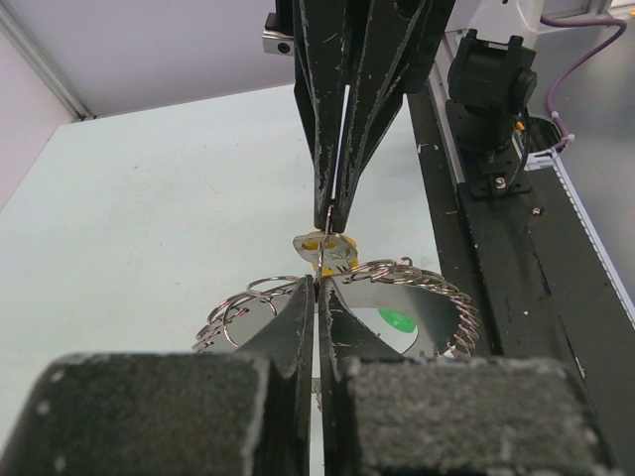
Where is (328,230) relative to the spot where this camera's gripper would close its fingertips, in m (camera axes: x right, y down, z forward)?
(0.005, -0.022, 0.003)

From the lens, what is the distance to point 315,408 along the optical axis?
83mm

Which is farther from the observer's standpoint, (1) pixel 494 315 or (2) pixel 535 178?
(2) pixel 535 178

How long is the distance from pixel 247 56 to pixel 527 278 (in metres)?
0.633

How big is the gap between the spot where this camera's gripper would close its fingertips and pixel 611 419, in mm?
320

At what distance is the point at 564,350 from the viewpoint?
1.161ft

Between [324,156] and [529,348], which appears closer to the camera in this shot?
[324,156]

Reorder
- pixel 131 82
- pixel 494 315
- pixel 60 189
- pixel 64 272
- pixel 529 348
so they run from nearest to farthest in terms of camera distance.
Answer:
1. pixel 529 348
2. pixel 494 315
3. pixel 64 272
4. pixel 60 189
5. pixel 131 82

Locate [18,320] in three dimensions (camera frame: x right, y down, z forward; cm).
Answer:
(-40.8, 10.7, 51.7)

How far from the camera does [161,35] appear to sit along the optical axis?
717mm

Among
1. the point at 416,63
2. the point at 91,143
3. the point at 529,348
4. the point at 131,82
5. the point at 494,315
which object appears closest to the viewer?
the point at 416,63

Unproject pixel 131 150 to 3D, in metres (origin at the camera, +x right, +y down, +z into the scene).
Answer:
(-0.342, -0.164, 0.695)

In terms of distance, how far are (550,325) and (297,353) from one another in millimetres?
372

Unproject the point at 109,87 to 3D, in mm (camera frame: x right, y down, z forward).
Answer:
(-442, -321, 804)

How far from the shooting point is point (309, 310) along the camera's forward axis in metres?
0.110

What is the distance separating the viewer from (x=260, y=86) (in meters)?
0.794

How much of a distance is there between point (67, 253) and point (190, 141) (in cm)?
26.4

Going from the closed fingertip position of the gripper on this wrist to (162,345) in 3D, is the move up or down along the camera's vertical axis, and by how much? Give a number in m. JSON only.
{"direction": "down", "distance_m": 0.104}

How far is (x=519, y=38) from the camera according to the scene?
1.254 feet

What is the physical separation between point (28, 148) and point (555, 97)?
90.9 centimetres

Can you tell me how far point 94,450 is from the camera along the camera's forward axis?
0.099 feet

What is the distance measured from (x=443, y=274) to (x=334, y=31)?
1.154 feet

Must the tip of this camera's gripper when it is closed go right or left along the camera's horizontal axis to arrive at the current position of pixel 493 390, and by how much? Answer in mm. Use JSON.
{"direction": "right", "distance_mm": 17}

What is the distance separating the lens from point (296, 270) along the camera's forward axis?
0.472m

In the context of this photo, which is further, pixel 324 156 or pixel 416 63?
pixel 416 63

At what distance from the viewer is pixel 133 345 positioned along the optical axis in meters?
0.457

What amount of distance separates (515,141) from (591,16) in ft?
1.125
